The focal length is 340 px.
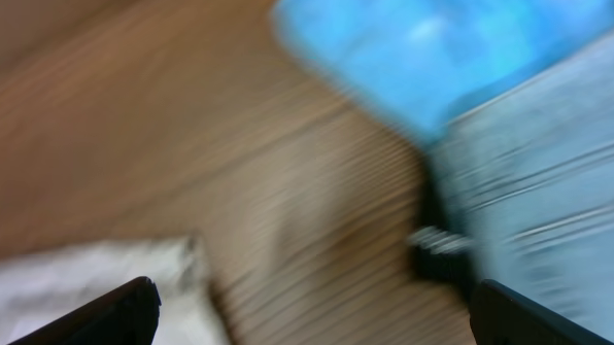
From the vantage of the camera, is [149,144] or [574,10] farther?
[149,144]

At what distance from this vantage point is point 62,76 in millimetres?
290

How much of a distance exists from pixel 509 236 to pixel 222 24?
10.91 inches

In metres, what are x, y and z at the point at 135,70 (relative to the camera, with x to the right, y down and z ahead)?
(-0.146, -0.087, 0.286)

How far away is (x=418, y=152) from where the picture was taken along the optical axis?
10.45 inches

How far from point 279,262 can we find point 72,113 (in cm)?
21.7

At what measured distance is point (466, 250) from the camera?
238mm

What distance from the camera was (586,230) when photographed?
0.704 ft

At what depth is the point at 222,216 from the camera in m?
0.272

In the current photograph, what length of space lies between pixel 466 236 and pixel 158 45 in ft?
0.955

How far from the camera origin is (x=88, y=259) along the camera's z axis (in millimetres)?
276

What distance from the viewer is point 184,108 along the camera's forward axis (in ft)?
0.922

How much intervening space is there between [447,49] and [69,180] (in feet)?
1.052

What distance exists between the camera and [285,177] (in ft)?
0.890

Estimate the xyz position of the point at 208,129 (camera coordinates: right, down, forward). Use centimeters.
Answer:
(-8.1, -3.6, 27.8)

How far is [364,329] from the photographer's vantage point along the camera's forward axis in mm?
258

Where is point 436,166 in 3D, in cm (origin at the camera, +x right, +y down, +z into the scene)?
(9.9, -0.5, 25.3)

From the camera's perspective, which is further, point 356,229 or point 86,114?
point 86,114

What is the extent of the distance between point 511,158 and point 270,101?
0.602 ft

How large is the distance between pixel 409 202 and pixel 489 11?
15.0 centimetres
